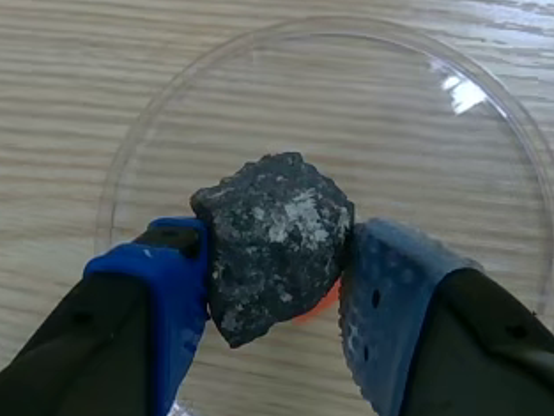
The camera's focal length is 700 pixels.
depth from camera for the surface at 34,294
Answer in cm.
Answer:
roughly 14.6 cm
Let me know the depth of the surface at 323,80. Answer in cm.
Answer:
roughly 14.6 cm
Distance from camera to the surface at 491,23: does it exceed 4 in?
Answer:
yes
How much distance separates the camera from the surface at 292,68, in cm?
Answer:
roughly 14.6 cm
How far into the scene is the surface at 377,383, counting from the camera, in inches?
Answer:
roughly 5.0 in
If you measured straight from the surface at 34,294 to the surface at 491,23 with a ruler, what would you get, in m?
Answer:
roughly 0.110 m
